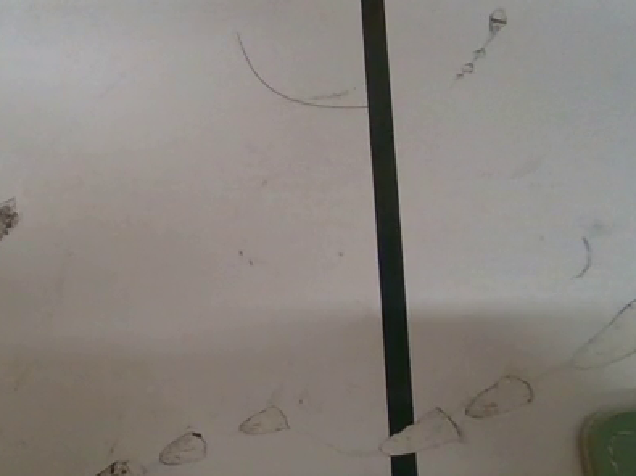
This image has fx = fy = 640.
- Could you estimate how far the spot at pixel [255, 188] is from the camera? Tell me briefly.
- 10.3 cm from the camera.
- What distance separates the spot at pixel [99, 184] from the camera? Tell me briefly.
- Roughly 10.0 cm from the viewpoint.
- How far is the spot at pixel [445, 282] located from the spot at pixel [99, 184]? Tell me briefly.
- Looks like 5.7 cm.
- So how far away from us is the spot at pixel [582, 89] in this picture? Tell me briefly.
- 11.2 cm.
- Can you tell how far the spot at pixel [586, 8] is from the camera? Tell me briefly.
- Around 11.5 cm.
